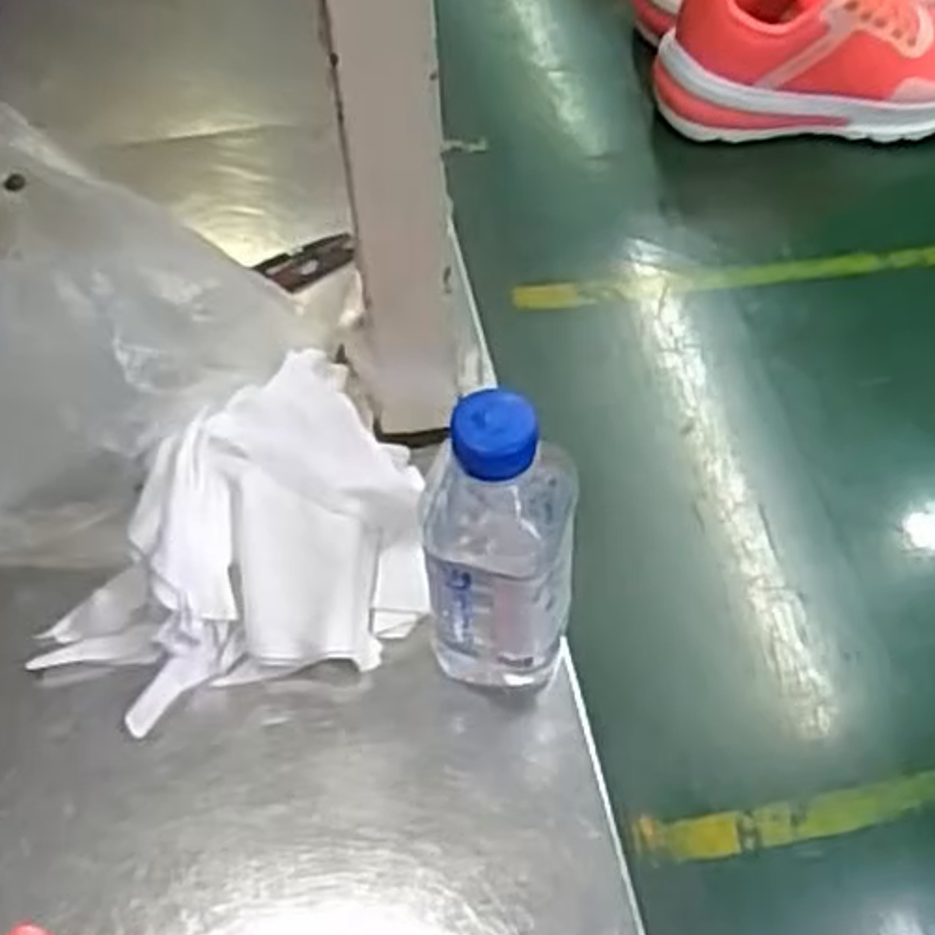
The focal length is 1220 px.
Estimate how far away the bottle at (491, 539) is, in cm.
51.2
